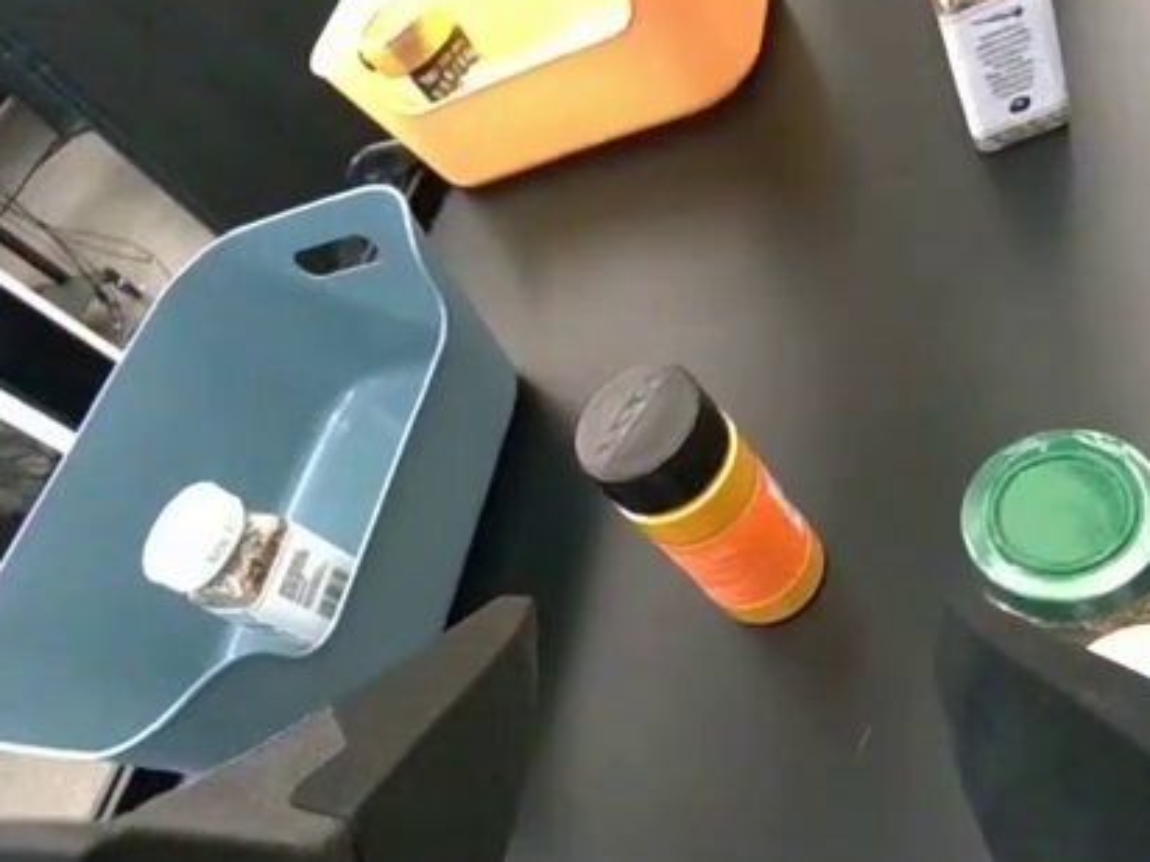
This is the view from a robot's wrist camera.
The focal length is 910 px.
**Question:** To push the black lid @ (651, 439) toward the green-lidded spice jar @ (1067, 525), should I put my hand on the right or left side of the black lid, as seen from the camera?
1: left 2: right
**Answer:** 1

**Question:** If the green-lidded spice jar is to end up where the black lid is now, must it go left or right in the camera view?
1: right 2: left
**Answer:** 2

